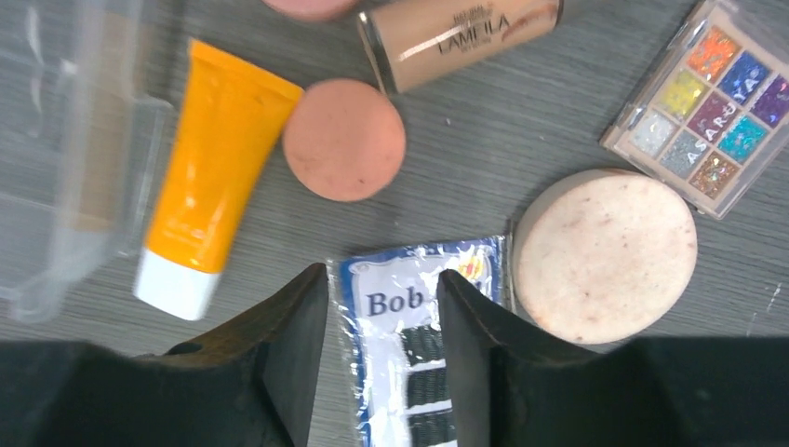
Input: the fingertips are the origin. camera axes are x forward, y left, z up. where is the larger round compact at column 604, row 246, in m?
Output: (0.041, -0.105, 0.010)
